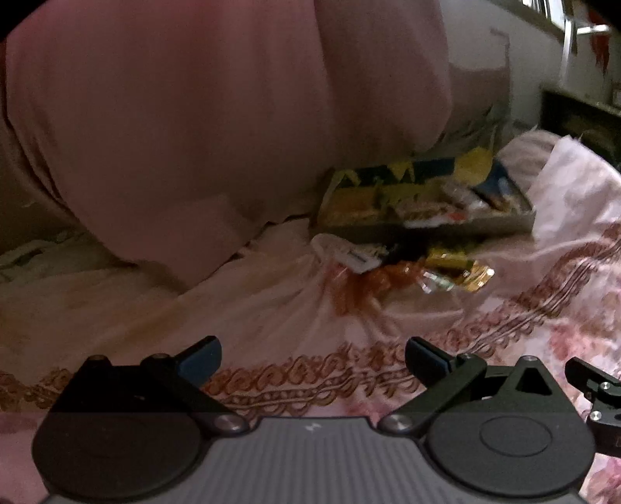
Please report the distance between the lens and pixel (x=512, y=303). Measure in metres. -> 0.297 m
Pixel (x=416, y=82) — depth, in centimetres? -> 40.8 cm
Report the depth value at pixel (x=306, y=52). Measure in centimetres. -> 38.5 cm
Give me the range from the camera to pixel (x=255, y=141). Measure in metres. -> 0.471 m
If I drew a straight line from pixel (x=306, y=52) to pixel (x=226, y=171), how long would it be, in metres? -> 0.258 m
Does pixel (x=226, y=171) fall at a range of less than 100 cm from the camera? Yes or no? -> Yes
